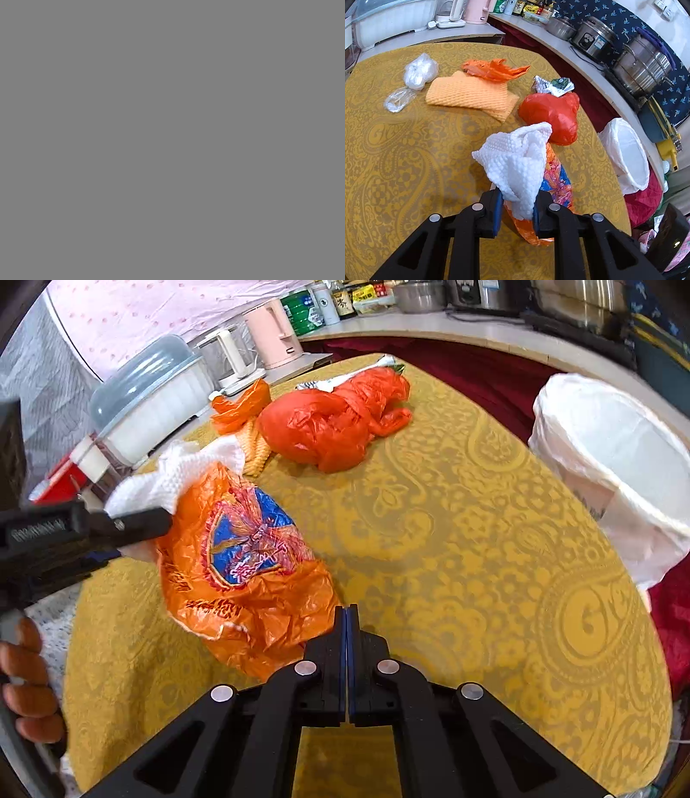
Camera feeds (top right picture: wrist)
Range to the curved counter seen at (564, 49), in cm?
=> 55.9 centimeters
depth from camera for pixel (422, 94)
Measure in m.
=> 0.206 meters
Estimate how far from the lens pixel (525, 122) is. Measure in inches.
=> 9.7 inches
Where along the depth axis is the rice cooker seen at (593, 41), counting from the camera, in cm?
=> 58.5 centimeters
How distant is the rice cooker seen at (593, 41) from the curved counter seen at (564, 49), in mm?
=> 247 millimeters
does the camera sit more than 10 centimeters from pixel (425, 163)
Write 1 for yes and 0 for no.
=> 1
